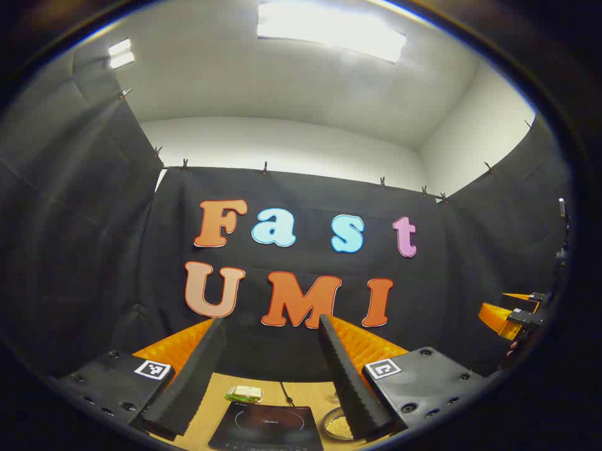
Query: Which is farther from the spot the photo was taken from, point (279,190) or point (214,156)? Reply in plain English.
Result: Farther: point (214,156)
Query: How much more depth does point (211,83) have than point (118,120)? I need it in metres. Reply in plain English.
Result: 1.253 m more distance.
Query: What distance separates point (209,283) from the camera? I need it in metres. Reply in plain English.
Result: Somewhere near 0.832 m.
